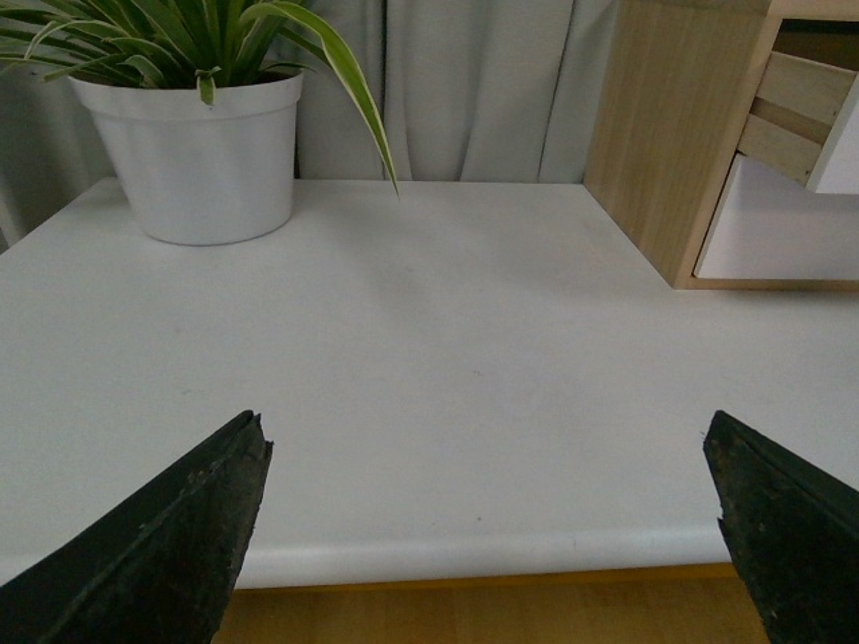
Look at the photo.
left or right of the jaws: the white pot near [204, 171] It's left for the white pot near [204, 171].
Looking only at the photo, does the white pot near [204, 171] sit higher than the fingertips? Yep.
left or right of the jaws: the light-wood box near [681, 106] It's right for the light-wood box near [681, 106].
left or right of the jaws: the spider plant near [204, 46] It's left for the spider plant near [204, 46].
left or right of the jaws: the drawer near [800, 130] It's right for the drawer near [800, 130].
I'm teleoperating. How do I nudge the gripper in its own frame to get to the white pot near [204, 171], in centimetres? Move the gripper 19 centimetres left, 4 centimetres down and 35 centimetres forward.
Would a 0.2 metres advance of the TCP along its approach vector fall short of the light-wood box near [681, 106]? yep
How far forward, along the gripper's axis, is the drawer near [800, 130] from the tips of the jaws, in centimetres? 26 centimetres from the fingertips.
